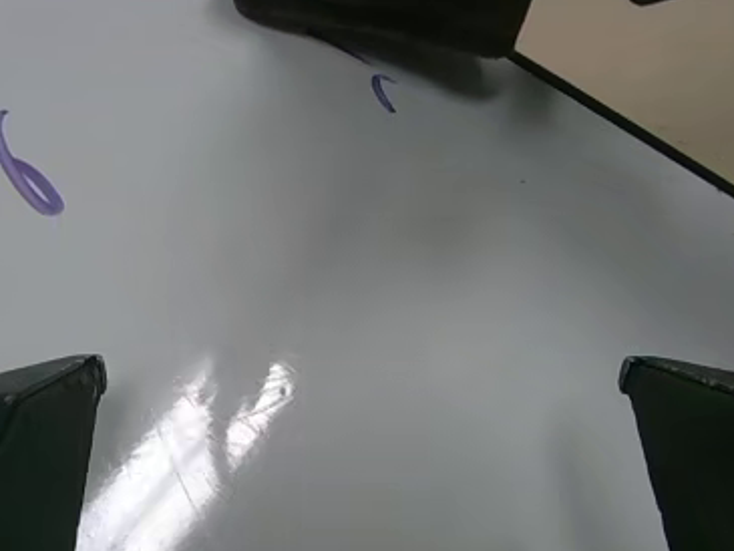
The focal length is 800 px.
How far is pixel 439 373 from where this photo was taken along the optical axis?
0.480 ft

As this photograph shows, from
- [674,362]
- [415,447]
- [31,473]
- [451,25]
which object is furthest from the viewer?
[451,25]

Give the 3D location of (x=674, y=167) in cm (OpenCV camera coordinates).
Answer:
(7.9, -2.8, 21.4)

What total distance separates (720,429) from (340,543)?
59 millimetres

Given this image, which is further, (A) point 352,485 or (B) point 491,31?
(B) point 491,31

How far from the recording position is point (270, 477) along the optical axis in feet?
0.402

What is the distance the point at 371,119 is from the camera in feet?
0.608

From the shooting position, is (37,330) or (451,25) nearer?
(37,330)

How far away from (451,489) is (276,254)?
0.054 metres

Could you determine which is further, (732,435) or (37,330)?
(37,330)

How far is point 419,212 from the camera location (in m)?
0.172

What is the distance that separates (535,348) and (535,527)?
3.8 cm

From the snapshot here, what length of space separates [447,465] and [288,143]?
0.077 meters

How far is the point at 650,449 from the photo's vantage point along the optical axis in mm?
101

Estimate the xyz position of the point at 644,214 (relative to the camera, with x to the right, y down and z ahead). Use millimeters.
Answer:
(66, -15, 198)

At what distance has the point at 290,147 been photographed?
171 millimetres

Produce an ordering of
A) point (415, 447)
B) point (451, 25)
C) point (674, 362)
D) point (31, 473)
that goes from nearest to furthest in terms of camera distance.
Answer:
point (31, 473)
point (674, 362)
point (415, 447)
point (451, 25)

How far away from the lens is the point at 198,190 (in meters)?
0.154

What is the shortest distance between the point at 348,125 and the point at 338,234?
3.3 centimetres

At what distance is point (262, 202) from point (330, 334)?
3.2cm

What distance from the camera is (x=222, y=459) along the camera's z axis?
12.2 cm

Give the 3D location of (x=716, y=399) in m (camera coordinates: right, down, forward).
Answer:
(0.037, 0.013, 0.086)

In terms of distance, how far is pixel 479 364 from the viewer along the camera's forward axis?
0.493 ft
